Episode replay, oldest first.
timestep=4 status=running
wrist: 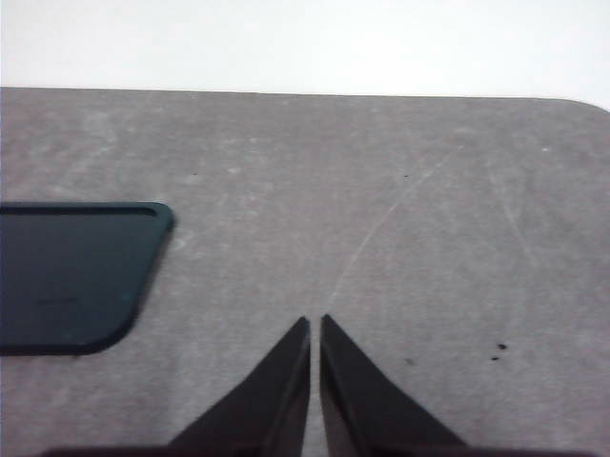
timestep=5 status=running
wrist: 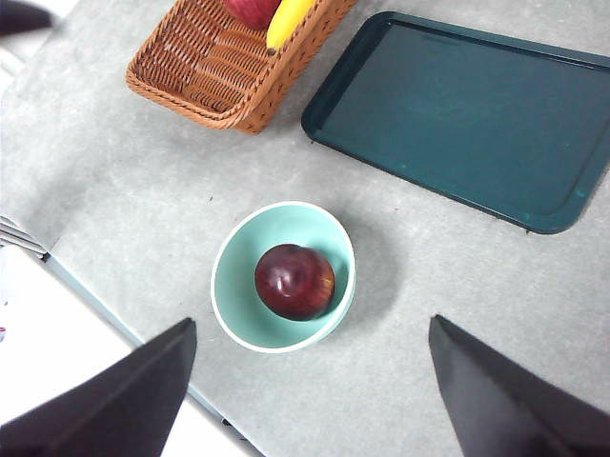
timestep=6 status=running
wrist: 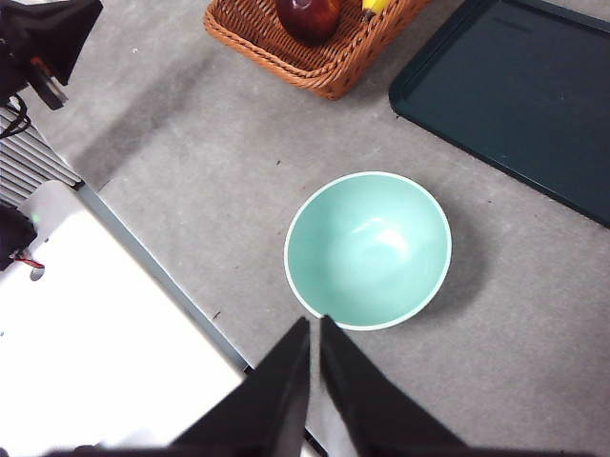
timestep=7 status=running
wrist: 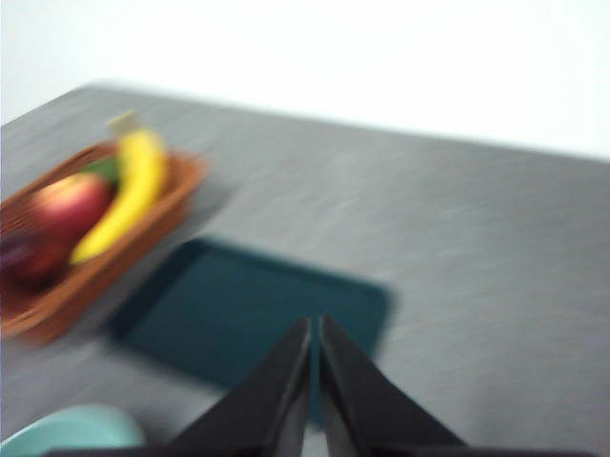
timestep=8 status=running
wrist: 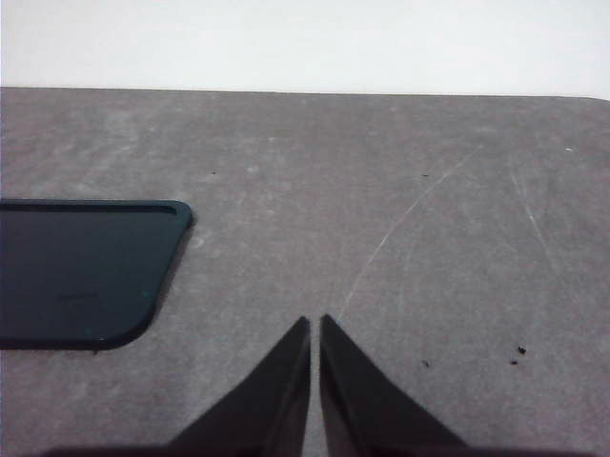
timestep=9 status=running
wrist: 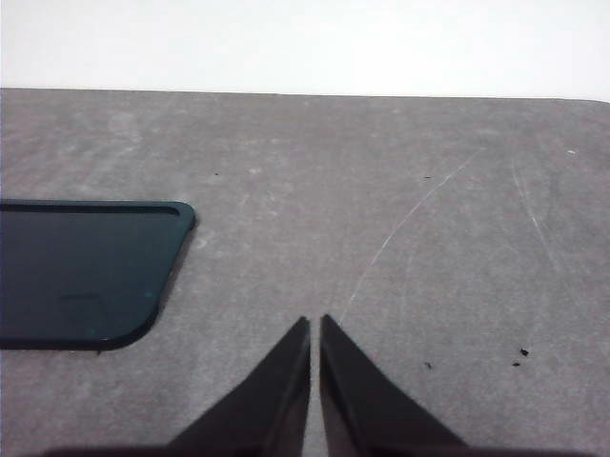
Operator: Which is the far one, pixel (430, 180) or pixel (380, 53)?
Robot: pixel (380, 53)
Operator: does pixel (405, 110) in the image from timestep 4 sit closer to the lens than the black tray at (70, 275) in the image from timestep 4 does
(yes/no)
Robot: no
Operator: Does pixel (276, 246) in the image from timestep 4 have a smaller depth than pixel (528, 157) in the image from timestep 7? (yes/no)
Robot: yes
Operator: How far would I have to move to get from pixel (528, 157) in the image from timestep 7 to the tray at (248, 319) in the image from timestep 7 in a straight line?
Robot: around 49.3 cm
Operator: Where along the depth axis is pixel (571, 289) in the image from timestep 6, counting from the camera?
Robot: around 30.4 cm
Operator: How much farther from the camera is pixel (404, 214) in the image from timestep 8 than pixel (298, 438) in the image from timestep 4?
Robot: 29.4 cm
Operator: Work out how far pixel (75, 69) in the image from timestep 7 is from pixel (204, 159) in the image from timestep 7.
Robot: around 49.5 cm
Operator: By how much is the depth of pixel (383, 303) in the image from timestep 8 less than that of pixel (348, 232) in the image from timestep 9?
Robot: 7.3 cm
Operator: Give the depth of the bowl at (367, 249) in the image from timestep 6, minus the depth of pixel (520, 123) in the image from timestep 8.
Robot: -23.8 cm
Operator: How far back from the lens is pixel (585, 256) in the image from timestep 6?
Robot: around 30.9 cm
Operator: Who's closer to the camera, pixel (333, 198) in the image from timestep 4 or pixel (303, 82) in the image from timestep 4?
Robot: pixel (333, 198) in the image from timestep 4
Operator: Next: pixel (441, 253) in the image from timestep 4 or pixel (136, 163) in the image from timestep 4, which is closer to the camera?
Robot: pixel (441, 253) in the image from timestep 4
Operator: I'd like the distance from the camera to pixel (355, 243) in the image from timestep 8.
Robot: around 35.4 cm
